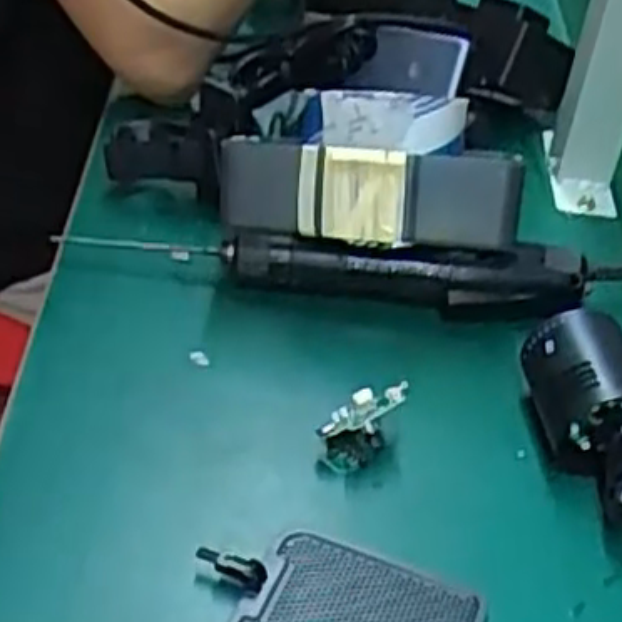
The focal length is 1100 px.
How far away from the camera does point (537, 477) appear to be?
549 millimetres

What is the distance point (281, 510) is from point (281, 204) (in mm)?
183

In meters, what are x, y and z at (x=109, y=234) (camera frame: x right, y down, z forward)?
(-0.120, -0.045, 0.661)

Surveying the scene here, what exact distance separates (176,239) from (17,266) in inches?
16.06

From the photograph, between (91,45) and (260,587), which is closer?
(260,587)

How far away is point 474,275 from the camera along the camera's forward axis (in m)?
0.631

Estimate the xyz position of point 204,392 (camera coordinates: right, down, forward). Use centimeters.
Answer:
(-5.5, 4.2, 56.8)

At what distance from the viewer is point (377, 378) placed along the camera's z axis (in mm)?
582

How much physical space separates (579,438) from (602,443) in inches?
0.51

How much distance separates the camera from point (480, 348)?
2.032ft

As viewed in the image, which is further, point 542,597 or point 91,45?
point 91,45

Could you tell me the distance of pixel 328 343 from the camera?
60.5 cm

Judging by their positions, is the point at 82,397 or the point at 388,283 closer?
the point at 82,397

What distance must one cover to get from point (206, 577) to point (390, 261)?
23.0 cm

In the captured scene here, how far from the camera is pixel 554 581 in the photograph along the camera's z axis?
501 millimetres

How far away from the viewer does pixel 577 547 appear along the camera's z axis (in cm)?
51.8

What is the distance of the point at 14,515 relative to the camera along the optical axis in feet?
1.610

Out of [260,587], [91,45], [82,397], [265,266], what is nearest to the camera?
[260,587]

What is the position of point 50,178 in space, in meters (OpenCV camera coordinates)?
(-0.215, -0.109, 0.926)

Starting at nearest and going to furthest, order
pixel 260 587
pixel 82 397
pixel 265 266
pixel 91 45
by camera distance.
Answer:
pixel 260 587
pixel 82 397
pixel 265 266
pixel 91 45

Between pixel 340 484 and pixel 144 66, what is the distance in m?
0.374

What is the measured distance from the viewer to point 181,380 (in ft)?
1.886

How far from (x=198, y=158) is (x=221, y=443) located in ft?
0.684
